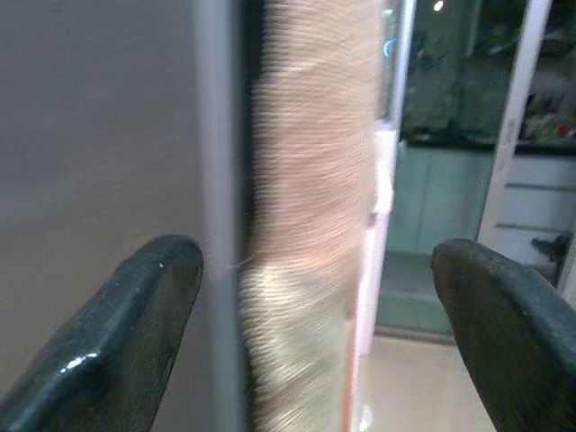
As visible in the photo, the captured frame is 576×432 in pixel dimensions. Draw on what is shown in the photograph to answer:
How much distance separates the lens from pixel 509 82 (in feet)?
3.543

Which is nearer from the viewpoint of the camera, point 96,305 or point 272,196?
point 96,305

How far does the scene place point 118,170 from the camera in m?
0.122

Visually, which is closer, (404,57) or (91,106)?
(91,106)

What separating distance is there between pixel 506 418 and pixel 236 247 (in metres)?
0.082

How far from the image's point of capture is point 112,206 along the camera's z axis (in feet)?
0.418

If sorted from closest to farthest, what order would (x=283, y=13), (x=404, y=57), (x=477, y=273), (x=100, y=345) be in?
1. (x=100, y=345)
2. (x=477, y=273)
3. (x=283, y=13)
4. (x=404, y=57)

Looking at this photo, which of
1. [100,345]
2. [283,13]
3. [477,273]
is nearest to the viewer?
[100,345]

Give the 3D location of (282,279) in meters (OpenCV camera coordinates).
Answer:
(-0.003, 0.021, 0.123)

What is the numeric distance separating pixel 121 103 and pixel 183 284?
0.218 ft

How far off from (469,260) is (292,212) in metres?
0.057

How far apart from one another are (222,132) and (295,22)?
40 mm

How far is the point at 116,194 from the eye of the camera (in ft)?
0.412

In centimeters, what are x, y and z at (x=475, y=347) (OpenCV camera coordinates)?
(4.0, 2.8, 7.8)

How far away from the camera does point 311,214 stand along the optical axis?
0.404ft

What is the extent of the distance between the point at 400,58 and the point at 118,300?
112.5 cm

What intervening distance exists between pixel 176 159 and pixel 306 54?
2.05 inches

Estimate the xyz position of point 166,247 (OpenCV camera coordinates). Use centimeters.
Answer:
(-2.7, 0.7, 8.1)

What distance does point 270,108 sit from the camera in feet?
0.373

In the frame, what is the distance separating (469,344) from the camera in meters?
0.081

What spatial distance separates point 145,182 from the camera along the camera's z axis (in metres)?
0.122

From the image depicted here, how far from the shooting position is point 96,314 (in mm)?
60

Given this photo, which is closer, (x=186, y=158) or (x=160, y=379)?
(x=160, y=379)
